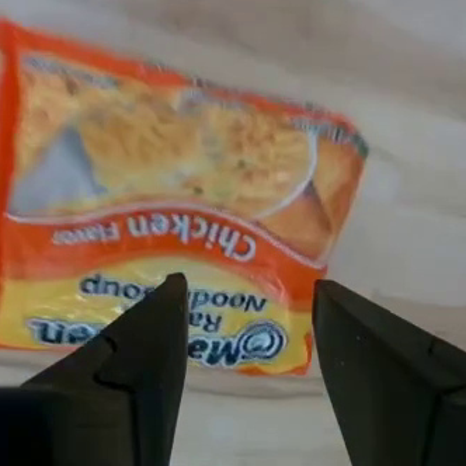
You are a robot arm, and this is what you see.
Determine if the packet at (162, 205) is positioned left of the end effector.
Yes.
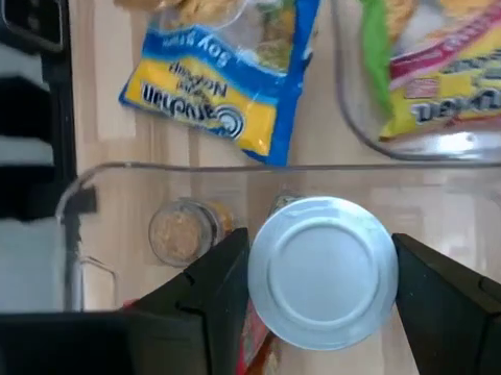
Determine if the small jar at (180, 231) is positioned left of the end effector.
Yes.
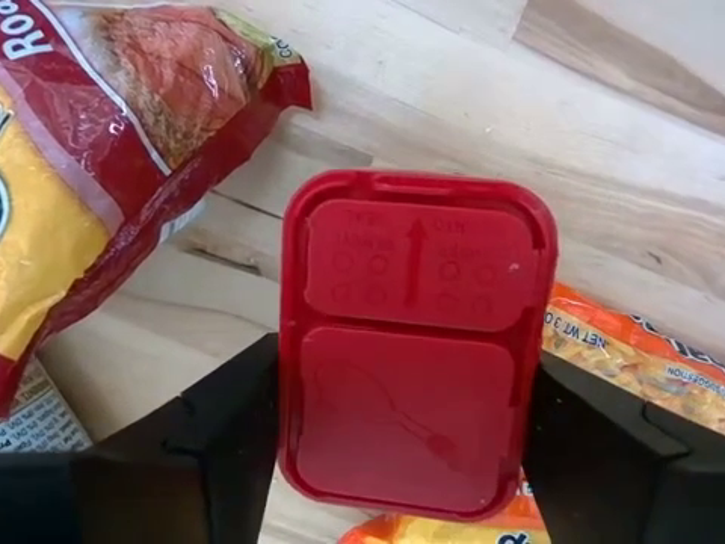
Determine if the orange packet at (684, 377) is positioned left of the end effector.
No.
